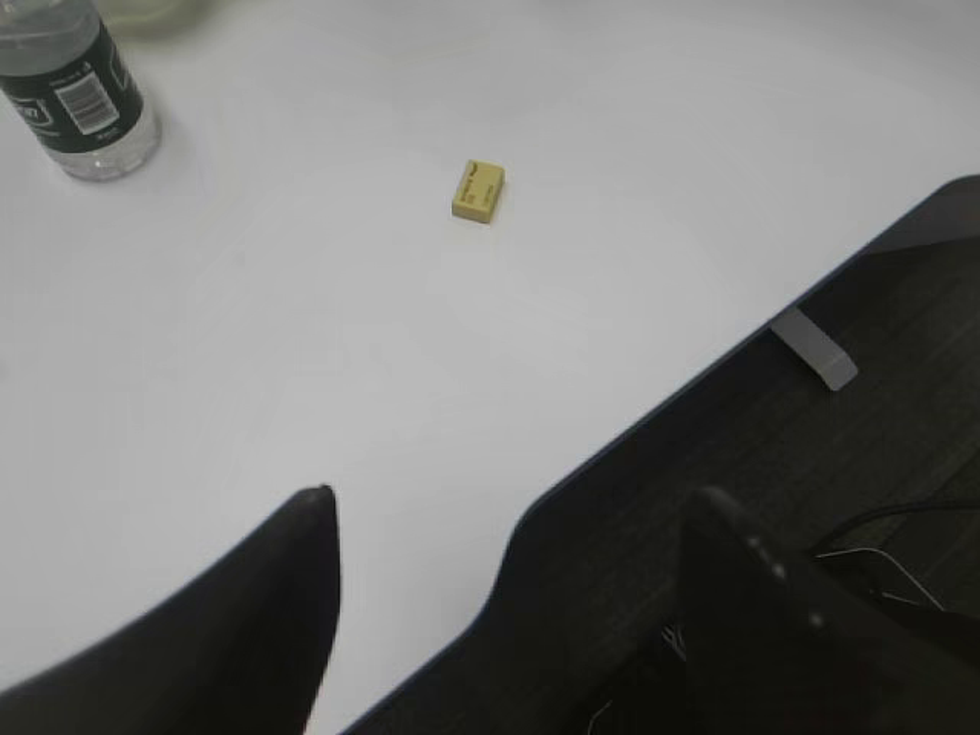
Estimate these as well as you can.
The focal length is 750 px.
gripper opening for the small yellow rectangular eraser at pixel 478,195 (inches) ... 0.9
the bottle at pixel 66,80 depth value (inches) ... 13.6
